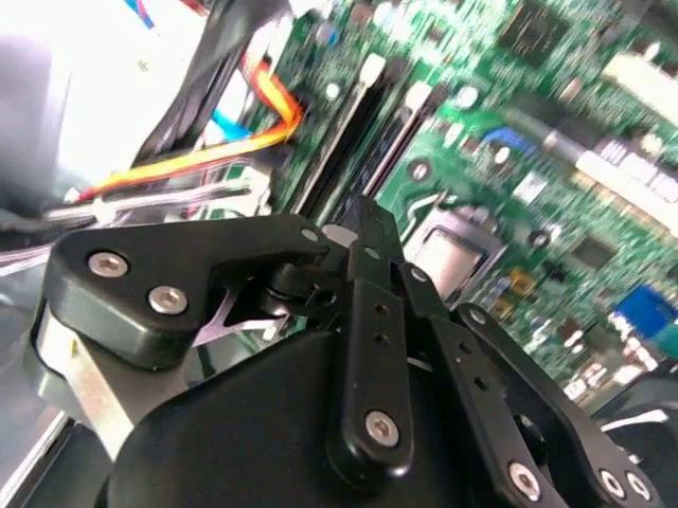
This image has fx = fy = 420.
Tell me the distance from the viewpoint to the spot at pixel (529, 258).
222 mm
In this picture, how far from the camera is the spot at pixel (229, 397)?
66 mm
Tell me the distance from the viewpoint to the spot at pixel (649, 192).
129 mm
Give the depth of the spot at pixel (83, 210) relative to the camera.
154 mm
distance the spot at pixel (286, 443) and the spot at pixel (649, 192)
132 mm
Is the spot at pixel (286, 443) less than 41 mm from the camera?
no
